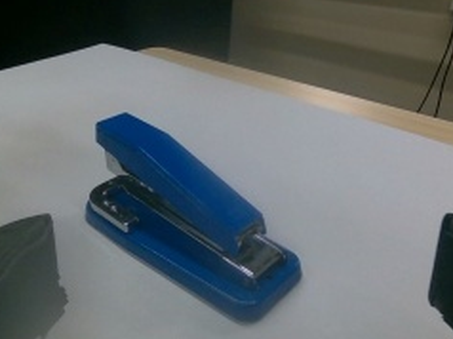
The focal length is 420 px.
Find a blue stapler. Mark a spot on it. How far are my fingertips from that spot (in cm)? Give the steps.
Where the fingertips would meet: pixel (239, 227), depth ≈ 11.2 cm
Blue stapler: pixel (170, 212), depth ≈ 22.8 cm
Forward = object depth − fingertip depth = 22.8 − 11.2 = 11.6 cm
Right of the fingertips ≈ -2.9 cm
Down from the fingertips ≈ -0.1 cm
Distance = √(forward² + right² + down²) = √(11.6² + (-2.9)² + (-0.1)²) = 12.0 cm
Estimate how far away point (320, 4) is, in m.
1.393
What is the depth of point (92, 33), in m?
0.954
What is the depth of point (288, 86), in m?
0.508
